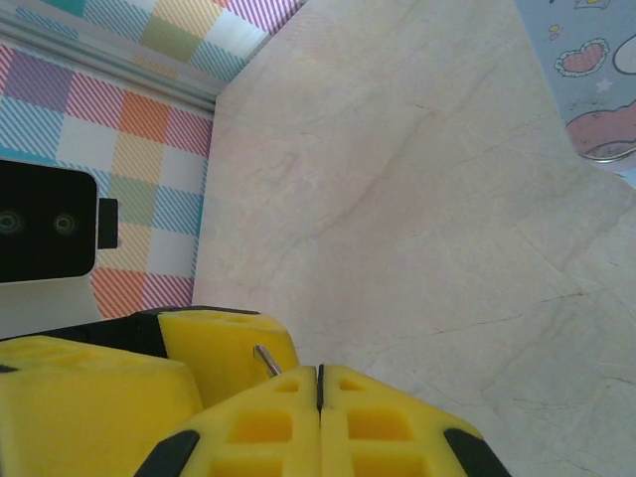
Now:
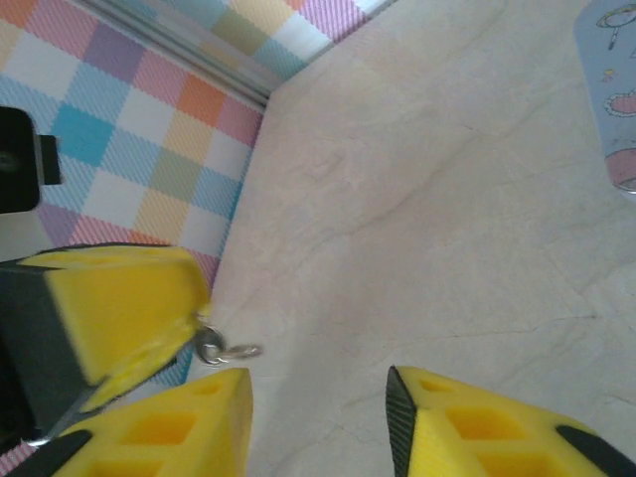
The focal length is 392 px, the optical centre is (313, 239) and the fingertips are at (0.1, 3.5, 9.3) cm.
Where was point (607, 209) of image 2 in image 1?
[575, 174]
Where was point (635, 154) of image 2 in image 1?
[596, 118]
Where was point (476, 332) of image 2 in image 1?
[461, 325]
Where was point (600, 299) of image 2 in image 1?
[583, 274]
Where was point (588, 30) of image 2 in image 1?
out of view
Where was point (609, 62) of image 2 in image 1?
[553, 17]
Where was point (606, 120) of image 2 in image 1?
[560, 83]
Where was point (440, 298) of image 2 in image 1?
[419, 293]
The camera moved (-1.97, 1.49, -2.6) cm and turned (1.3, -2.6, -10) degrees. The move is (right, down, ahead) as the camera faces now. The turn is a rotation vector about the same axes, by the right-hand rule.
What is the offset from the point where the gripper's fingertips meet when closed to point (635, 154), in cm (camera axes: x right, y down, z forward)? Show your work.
Same point in image 1: (596, 118)
Lens distortion: small
Corrected for the turn = (596, 118) rotated by (-1.3, 2.6, 10) degrees = (639, 177)
Shift in y = 177 - 154 = 23 px
Pixels from centre = 177 - 239 = -62 px
Depth = (focal length × move down - pixels from centre × move ahead) / shift = (392 × 1.49 - (-62) × (-2.6)) / 23 = (584.08 - 161.2) / 23 = 422.88 / 23 = 18.4 cm
Right of the camera ≈ 15.3 cm
Down from the camera ≈ -4.1 cm
Offset = (right, down, depth) - fingertips = (15.3, -4.1, 18.4) - (0.1, 3.5, 9.3) = (15.2, -7.6, 9.1) cm
Between the fingers? no
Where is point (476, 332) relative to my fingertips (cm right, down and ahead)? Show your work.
Same point in image 1: (461, 325)
Lens distortion: small
Corrected for the turn = (461, 325) rotated by (-1.3, 2.6, 10) degrees = (464, 363)
Shift in y = 363 - 332 = 31 px
Pixels from centre = 363 - 239 = 124 px
Depth = (focal length × move down - pixels from centre × move ahead) / shift = (392 × 1.49 - 124 × (-2.6)) / 31 = (584.08 - (-322.4)) / 31 = 906.48 / 31 = 29.2 cm
Right of the camera ≈ 12.3 cm
Down from the camera ≈ 7.0 cm
Offset = (right, down, depth) - fingertips = (12.3, 7.0, 29.2) - (0.1, 3.5, 9.3) = (12.2, 3.5, 19.9) cm
Between the fingers? no
